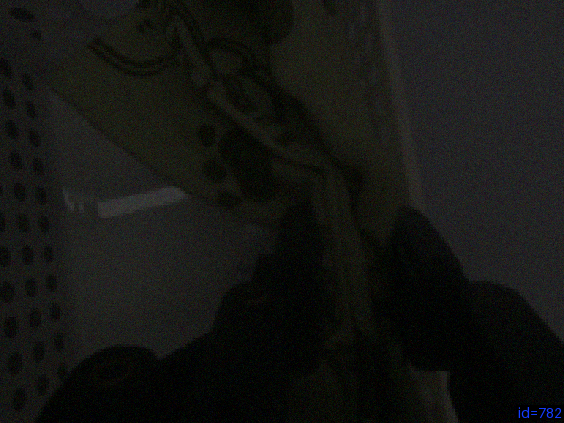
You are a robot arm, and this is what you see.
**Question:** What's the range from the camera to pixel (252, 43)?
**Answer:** 0.12 m

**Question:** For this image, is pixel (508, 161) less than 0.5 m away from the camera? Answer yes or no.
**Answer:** yes

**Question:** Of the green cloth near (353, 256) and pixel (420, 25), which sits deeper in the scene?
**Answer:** pixel (420, 25)

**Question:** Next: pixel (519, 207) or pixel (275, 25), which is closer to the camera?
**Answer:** pixel (275, 25)

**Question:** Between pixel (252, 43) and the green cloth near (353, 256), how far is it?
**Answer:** 0.07 m

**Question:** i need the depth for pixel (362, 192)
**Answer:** 0.09 m

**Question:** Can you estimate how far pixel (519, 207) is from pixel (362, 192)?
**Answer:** 0.20 m

